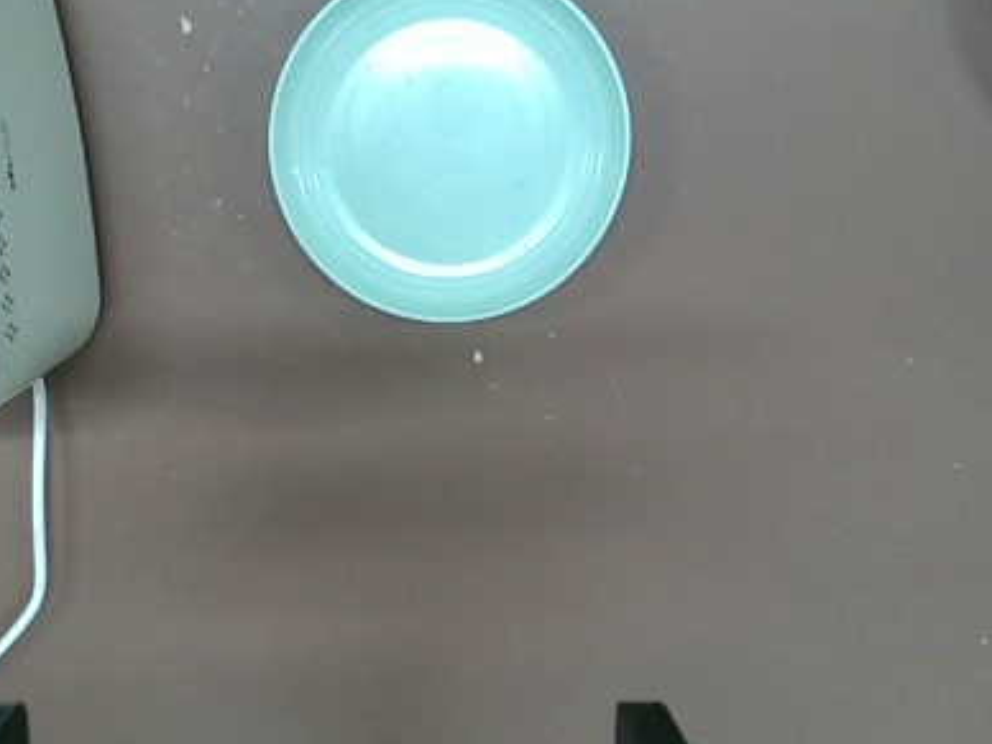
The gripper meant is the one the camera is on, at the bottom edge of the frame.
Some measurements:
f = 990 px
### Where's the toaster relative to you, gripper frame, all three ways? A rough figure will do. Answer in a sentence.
The end effector reaches the toaster with its fingertips after moving 169mm to the left, 148mm up and 315mm forward.

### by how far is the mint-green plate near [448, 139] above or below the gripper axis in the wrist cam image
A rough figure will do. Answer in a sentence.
Relative to where the jaws point in the wrist view, the mint-green plate is 145mm up.

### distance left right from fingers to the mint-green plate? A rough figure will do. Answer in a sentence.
The horizontal offset in the image from the tool tip to the mint-green plate is 43mm to the right.

